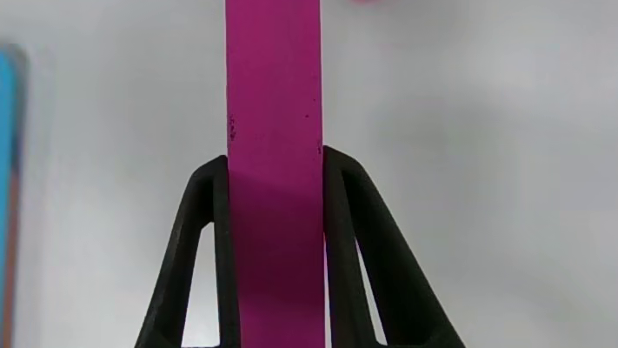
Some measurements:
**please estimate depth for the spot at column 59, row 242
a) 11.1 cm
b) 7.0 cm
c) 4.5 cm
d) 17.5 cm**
d

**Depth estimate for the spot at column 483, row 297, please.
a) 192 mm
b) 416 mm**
a

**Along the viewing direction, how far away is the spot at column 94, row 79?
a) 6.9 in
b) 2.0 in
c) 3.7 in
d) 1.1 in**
a

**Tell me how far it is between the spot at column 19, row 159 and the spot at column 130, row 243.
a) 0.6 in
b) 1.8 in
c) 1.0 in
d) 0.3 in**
b

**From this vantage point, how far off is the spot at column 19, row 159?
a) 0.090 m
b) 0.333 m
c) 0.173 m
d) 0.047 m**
c

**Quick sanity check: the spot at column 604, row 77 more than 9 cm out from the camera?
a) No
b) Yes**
b

